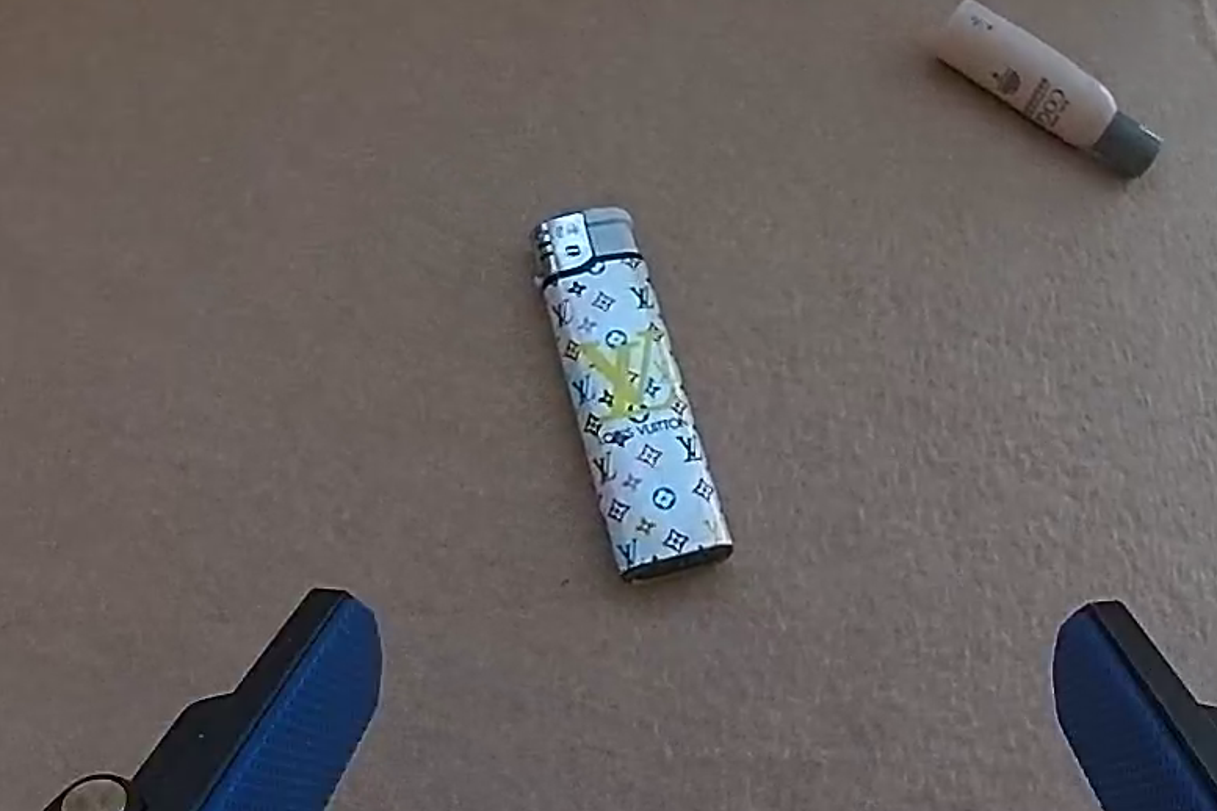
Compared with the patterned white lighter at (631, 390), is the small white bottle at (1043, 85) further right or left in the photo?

right

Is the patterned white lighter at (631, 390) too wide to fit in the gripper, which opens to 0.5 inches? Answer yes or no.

yes

